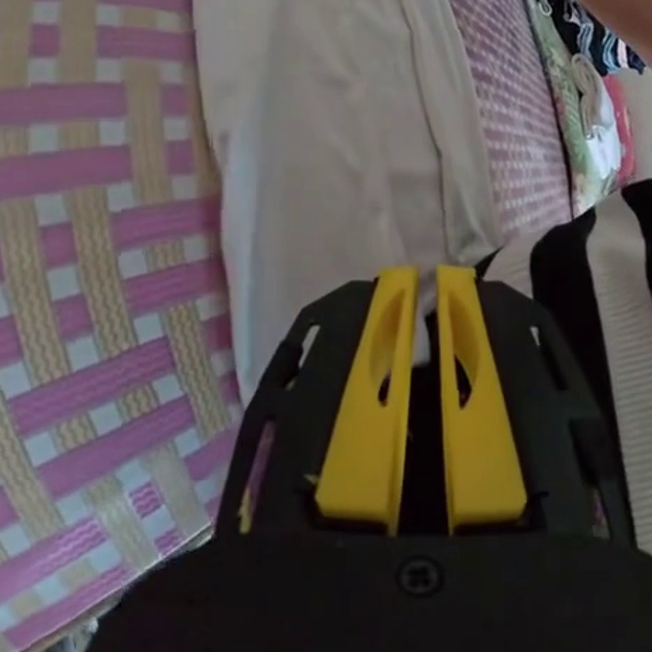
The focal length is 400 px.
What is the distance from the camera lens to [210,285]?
208 millimetres

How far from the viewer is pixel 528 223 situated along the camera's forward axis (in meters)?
0.587

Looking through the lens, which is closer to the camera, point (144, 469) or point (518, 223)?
point (144, 469)

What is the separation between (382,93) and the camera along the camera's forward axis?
11.69 inches

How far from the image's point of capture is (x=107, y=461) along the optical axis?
171mm

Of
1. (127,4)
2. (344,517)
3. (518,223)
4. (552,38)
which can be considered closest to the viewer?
(344,517)

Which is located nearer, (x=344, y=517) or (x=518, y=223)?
(x=344, y=517)

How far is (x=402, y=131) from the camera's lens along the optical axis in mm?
317

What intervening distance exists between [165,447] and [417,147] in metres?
0.308

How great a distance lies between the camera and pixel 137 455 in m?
0.182

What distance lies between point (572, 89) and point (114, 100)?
1109 mm

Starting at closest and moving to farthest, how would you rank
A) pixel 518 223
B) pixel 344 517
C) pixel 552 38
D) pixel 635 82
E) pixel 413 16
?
pixel 344 517
pixel 413 16
pixel 518 223
pixel 552 38
pixel 635 82

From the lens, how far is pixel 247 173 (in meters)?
0.217

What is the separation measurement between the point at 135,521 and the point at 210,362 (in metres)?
0.089

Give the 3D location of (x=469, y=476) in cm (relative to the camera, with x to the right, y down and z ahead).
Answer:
(2.4, 2.8, 6.7)

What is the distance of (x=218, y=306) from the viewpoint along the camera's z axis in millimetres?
212

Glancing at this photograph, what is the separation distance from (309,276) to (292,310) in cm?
2.5

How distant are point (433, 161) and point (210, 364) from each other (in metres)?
0.274

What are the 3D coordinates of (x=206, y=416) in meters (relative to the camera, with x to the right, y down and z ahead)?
(-0.064, 0.047, 0.208)

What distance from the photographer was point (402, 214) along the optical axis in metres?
0.324

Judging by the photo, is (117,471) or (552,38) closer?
(117,471)

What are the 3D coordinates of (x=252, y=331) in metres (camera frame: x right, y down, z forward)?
(-0.041, 0.004, 0.226)
